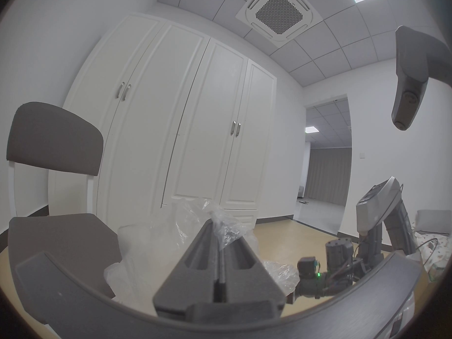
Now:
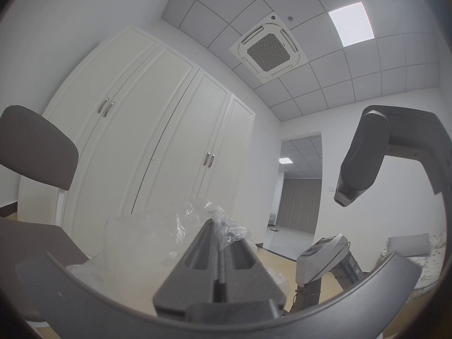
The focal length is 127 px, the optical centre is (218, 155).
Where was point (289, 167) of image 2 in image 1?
[316, 136]
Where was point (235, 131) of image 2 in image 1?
[258, 97]
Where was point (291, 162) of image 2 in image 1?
[317, 130]
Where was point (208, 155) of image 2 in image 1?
[234, 124]
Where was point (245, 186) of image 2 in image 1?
[273, 157]
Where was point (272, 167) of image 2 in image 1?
[299, 136]
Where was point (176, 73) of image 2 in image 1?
[187, 46]
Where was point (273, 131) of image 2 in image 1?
[296, 97]
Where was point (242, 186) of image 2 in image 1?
[270, 156]
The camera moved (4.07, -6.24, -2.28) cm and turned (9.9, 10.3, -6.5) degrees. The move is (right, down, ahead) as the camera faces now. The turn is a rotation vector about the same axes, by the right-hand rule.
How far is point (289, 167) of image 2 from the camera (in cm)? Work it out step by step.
Match in image 1: (316, 136)
Lens distortion: too large to triangulate
Depth by eye ≈ 539.6 cm
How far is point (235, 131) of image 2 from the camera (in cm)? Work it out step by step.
Match in image 1: (258, 97)
Lens distortion: too large to triangulate
Depth by eye ≈ 119.3 cm
